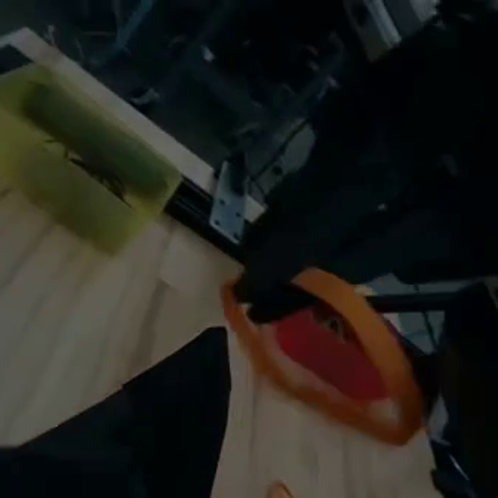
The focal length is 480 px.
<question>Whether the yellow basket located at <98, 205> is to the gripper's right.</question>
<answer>no</answer>
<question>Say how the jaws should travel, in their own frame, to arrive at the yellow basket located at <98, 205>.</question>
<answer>left by 200 mm / down by 40 mm / forward by 348 mm</answer>
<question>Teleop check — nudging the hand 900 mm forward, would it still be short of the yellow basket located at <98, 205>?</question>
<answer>no</answer>
